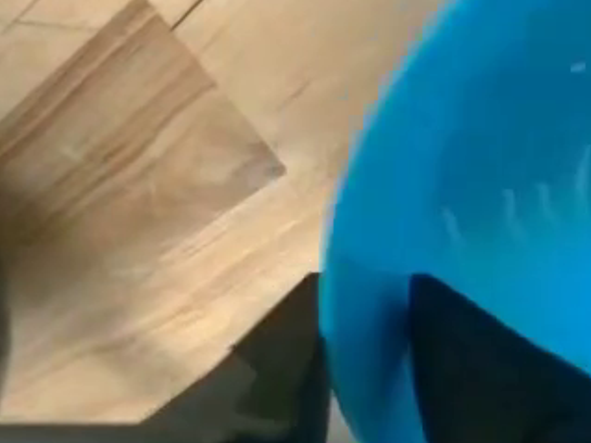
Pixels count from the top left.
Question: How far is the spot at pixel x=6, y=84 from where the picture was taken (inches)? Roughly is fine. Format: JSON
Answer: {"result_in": 5}

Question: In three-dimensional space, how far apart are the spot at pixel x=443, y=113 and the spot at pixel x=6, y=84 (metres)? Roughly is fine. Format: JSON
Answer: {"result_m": 0.09}

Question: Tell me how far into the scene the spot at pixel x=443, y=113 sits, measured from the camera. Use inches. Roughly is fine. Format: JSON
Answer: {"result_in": 4}

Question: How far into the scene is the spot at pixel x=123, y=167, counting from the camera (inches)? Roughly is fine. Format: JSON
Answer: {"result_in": 5}

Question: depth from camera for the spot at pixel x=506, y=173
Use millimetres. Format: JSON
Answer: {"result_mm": 108}

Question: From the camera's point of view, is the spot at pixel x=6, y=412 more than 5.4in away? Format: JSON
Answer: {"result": true}

